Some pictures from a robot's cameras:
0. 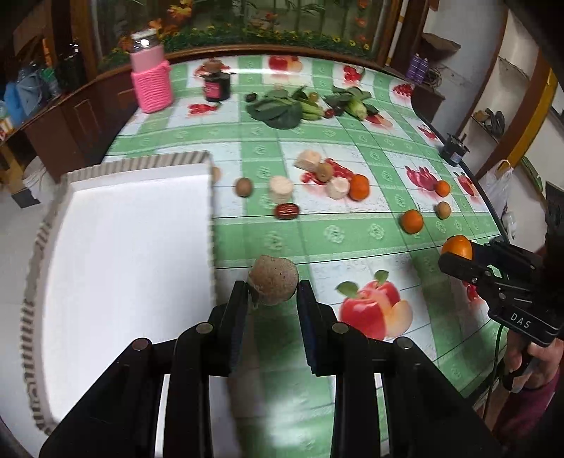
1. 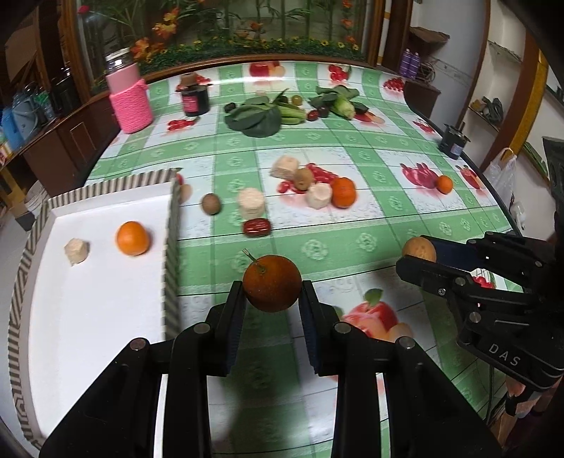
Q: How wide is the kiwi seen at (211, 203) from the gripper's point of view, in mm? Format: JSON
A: {"result_mm": 22}
